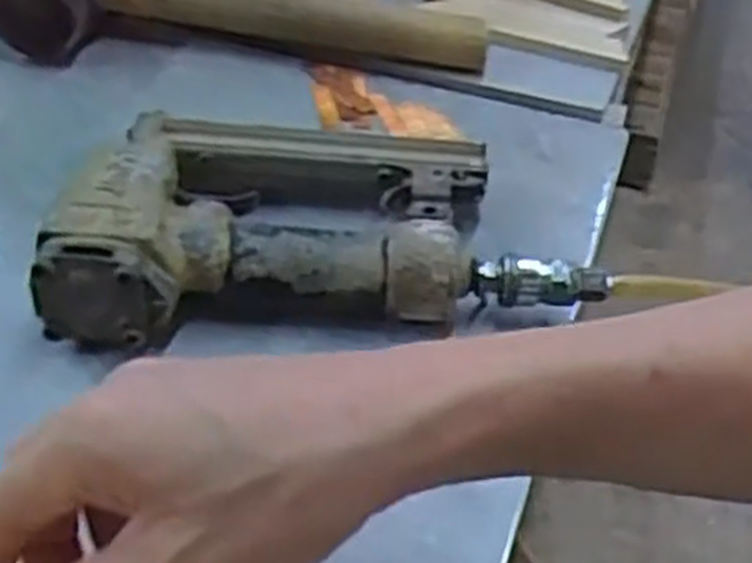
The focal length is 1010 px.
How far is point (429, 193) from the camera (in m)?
0.436
